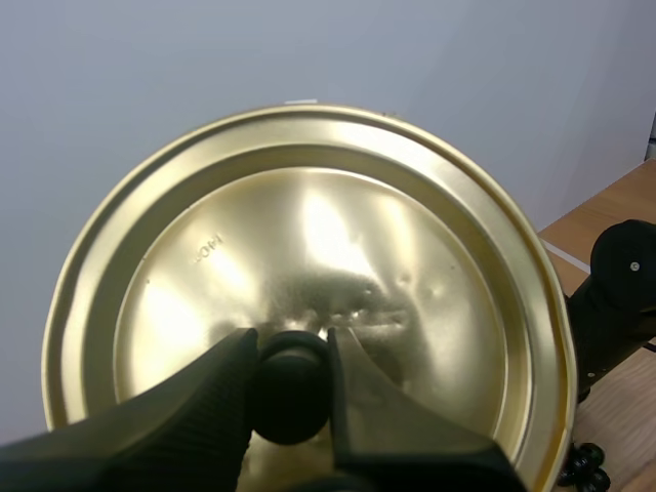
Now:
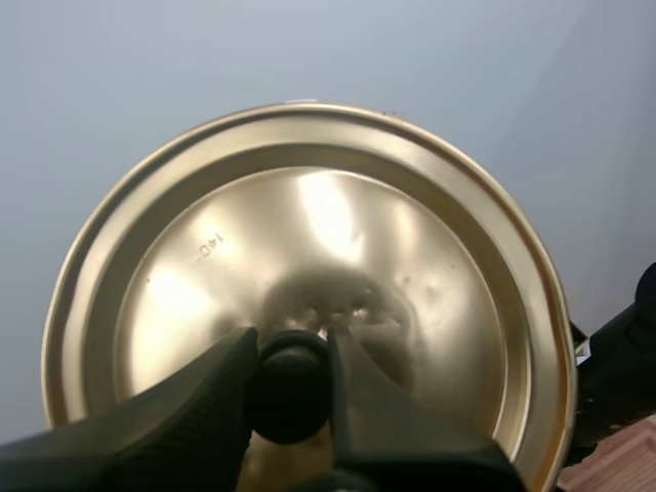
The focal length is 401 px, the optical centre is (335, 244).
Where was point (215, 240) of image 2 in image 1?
moved
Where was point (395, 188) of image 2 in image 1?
moved
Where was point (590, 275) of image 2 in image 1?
[567, 144]
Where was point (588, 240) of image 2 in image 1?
[571, 104]
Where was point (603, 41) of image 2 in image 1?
out of view
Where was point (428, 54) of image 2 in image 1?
out of view
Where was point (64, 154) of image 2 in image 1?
out of view
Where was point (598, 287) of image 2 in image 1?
[572, 158]
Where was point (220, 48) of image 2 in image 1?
out of view
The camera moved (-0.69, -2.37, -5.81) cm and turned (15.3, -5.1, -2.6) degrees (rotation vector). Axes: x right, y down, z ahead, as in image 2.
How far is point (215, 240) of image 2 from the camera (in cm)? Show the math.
In image 1: it moved, so can't triangulate
Depth by eye ≈ 13.9 cm
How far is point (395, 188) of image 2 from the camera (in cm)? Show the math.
In image 1: it moved, so can't triangulate
Depth by eye ≈ 13.6 cm
